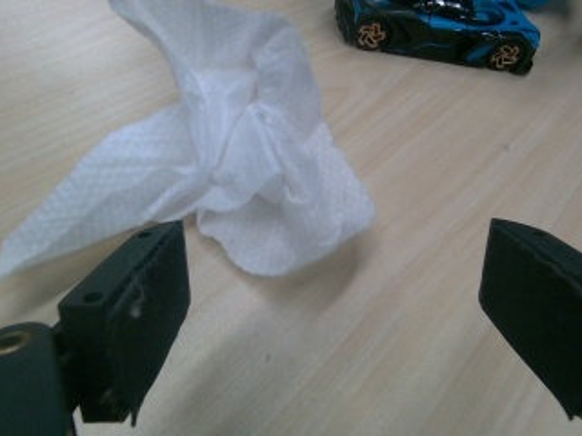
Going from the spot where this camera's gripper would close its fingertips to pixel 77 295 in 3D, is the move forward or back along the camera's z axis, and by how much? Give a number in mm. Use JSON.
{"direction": "back", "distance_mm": 48}

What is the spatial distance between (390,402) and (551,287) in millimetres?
84

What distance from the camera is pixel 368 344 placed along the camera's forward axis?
0.147 meters

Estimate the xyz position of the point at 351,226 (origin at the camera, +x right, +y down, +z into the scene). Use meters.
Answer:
(0.024, 0.003, 0.157)

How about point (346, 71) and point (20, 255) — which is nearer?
point (20, 255)

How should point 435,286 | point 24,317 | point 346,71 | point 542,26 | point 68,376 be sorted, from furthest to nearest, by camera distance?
point 542,26
point 346,71
point 435,286
point 24,317
point 68,376

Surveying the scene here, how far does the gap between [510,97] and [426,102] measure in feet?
0.203

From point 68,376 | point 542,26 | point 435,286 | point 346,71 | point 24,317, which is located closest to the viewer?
point 68,376

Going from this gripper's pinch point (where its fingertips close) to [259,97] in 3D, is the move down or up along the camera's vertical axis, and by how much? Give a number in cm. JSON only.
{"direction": "up", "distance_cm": 6.0}

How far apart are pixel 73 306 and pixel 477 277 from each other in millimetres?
158

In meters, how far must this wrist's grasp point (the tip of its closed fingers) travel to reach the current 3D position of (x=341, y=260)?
0.054

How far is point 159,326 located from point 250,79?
124 millimetres

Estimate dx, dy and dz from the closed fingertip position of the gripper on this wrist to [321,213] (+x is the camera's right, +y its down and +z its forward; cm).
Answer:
(0.1, -0.9, 4.2)

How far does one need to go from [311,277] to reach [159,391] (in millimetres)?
68

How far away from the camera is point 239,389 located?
0.436 feet

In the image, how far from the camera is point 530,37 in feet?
0.813

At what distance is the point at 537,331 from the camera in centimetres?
7.7

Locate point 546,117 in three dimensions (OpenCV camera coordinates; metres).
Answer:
(0.158, -0.063, 0.241)

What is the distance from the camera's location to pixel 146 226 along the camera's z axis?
0.534 ft

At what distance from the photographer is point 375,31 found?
0.243m

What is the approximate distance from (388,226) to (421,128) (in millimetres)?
73

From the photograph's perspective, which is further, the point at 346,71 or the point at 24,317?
the point at 346,71

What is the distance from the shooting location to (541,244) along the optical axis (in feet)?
0.262

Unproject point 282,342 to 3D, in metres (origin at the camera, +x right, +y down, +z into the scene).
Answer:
(-0.003, 0.045, 0.144)

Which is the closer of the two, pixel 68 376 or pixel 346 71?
pixel 68 376

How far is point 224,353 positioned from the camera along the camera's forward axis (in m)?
0.139

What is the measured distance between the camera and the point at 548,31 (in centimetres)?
30.3
